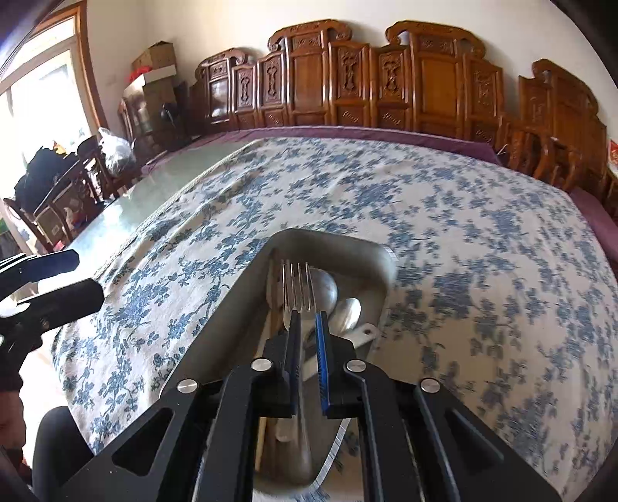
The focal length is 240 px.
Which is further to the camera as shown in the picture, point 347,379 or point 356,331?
point 356,331

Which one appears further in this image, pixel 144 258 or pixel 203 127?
pixel 203 127

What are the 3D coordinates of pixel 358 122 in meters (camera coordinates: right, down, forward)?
(0.263, -0.722, 1.071)

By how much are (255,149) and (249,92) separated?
1.013 m

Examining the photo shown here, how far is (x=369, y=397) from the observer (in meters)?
0.062

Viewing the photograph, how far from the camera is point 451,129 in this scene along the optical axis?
86.7 cm

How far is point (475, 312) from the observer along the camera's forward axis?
19.2cm

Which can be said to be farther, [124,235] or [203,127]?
[203,127]

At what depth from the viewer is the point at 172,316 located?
0.240 m

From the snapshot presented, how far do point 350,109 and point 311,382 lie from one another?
1.268 metres

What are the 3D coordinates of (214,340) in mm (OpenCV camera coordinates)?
(-75, 64, 173)

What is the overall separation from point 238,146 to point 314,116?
2.315ft

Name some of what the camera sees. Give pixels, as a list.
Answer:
- filled plastic bag (115, 152)
- bright window (42, 96)

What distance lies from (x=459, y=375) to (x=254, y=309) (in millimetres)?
198

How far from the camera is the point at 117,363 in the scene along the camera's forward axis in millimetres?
195

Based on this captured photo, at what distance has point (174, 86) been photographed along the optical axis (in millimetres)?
1342

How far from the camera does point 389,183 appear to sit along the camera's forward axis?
1.254 feet

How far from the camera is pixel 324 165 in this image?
0.466m
